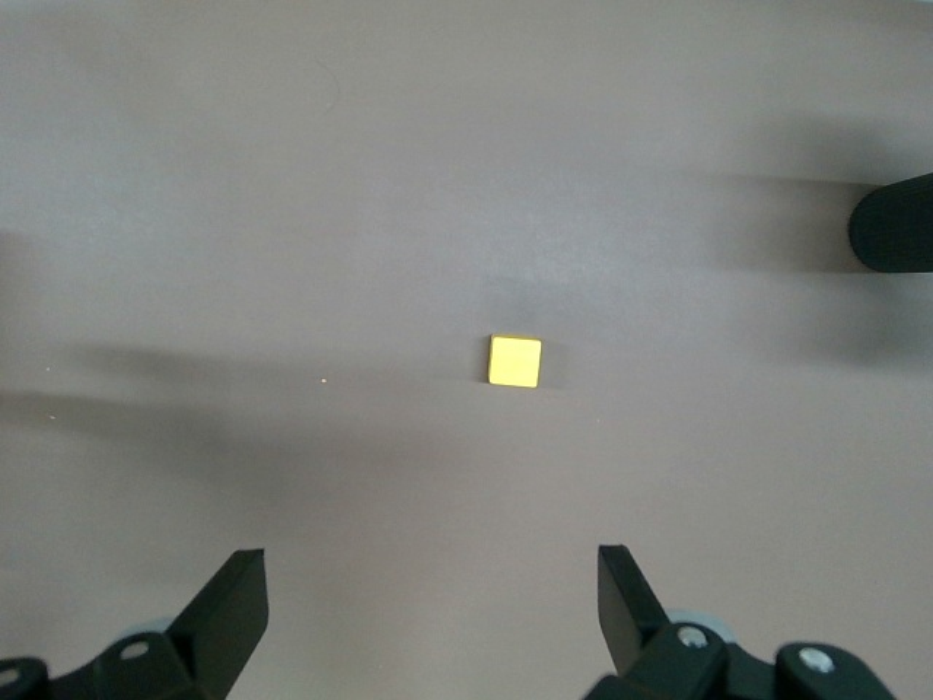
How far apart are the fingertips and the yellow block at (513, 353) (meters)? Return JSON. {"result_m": 0.429}
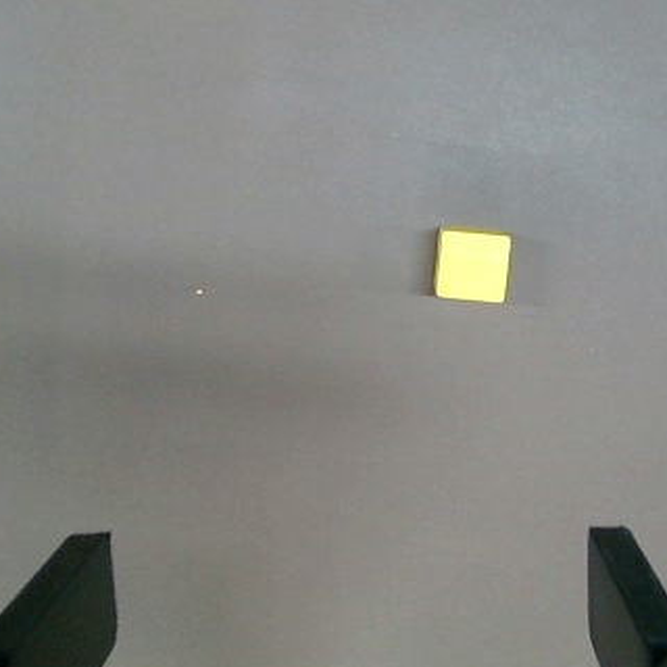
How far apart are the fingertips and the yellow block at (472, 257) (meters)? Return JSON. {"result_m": 0.429}
